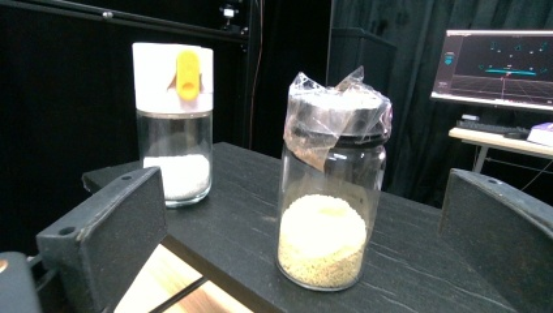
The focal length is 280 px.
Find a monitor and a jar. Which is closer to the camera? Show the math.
Monitor: at (494, 73), depth ~ 138.6 cm
Jar: at (174, 67), depth ~ 19.2 cm
Compare the depths: 19.2 < 138.6
Closer to the camera: jar
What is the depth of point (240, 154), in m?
0.392
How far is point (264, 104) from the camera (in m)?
1.504
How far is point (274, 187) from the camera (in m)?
0.296
